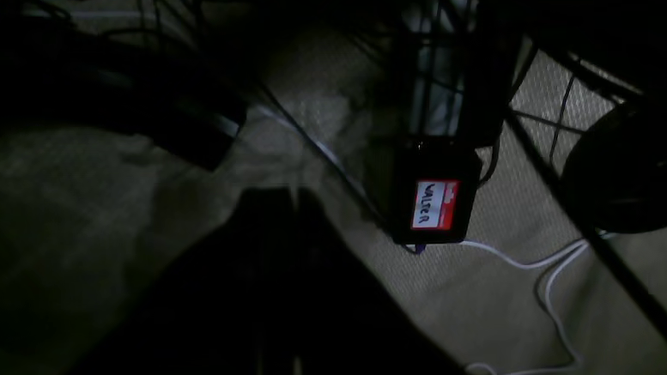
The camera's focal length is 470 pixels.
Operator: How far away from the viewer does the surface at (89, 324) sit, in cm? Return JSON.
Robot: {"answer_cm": 79.0}
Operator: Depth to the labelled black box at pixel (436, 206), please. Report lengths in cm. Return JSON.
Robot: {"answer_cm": 64.3}
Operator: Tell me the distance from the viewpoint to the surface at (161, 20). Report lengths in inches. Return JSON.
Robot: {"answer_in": 22.0}
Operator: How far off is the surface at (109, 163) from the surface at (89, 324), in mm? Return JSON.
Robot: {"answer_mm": 349}
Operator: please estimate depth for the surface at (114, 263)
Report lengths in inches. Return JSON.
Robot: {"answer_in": 28.7}
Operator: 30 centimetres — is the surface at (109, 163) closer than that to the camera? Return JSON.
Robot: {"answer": false}
